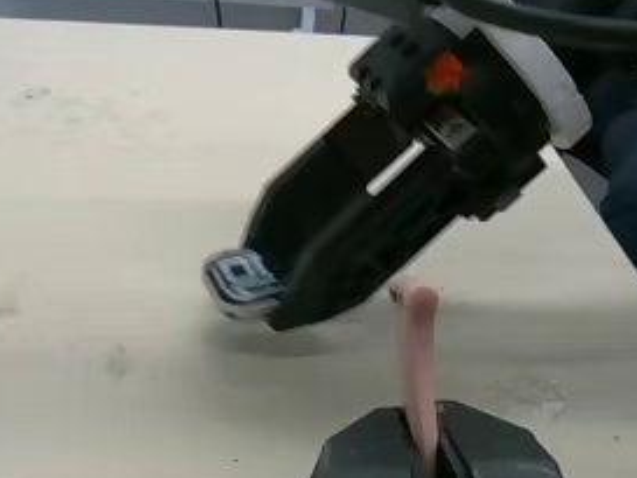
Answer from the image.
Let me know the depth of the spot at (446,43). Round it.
0.26 m.
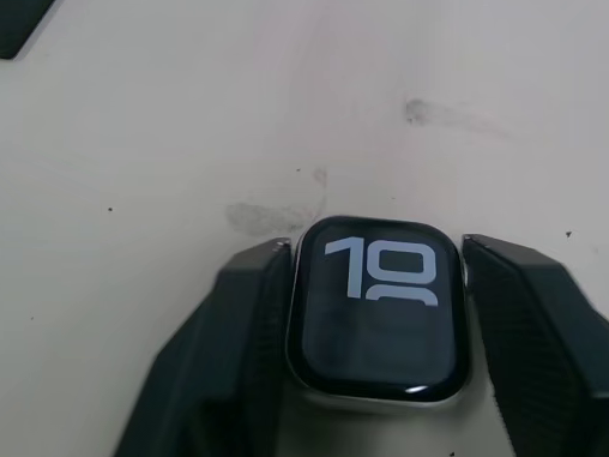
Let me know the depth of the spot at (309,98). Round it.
0.13 m.
